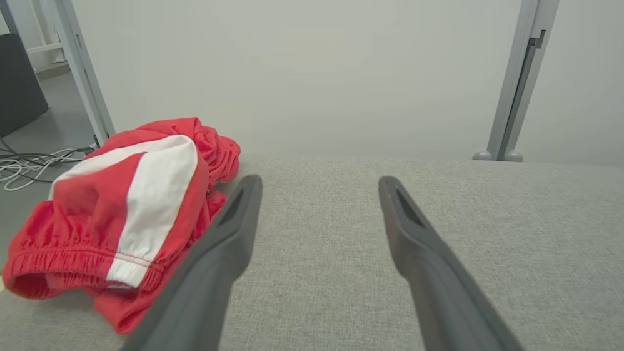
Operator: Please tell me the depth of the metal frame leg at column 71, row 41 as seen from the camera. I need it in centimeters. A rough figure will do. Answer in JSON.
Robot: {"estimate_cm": 75}
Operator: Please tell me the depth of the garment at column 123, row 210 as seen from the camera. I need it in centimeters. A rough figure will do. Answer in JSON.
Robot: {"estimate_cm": 20}
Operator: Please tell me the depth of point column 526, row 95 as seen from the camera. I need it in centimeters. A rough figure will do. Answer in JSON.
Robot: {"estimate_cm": 60}
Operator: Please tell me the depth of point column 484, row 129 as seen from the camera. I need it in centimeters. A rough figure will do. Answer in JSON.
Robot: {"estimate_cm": 65}
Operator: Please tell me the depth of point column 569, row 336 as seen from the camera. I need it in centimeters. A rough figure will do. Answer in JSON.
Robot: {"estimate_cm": 18}
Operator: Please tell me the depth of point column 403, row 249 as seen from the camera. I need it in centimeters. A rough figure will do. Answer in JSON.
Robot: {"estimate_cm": 8}
